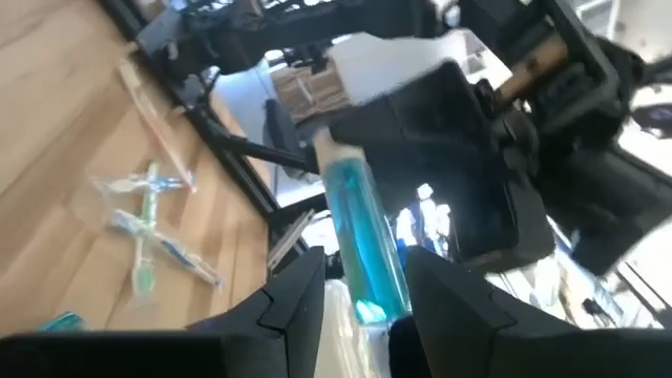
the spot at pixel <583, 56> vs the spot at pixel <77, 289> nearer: the spot at pixel <583, 56>
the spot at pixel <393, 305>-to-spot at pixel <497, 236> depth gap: 6.5cm
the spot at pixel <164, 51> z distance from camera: 50.7cm
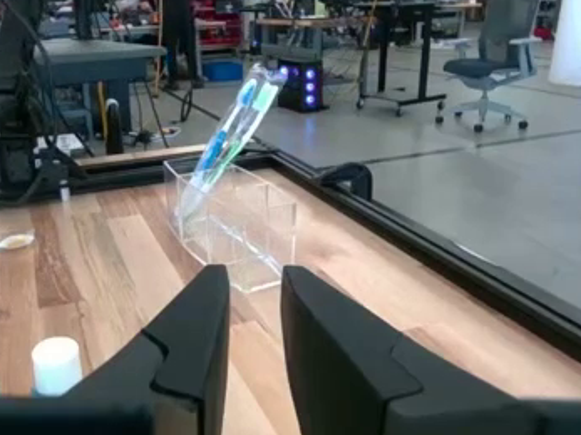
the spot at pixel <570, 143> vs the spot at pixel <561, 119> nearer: the spot at pixel <570, 143>
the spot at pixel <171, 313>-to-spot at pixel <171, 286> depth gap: 41.0cm
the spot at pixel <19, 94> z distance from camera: 61.8cm
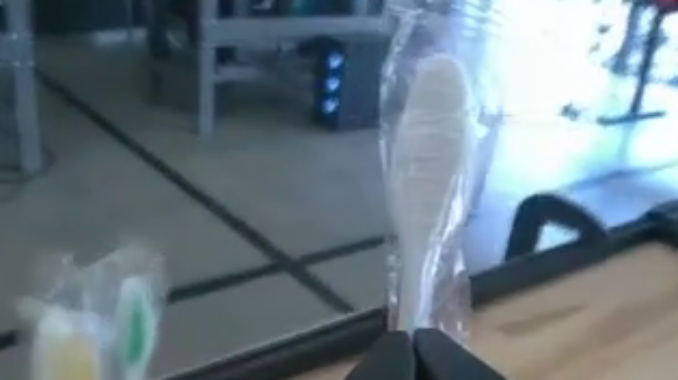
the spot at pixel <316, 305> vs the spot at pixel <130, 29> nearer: the spot at pixel <316, 305>
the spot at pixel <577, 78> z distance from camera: 499.1cm
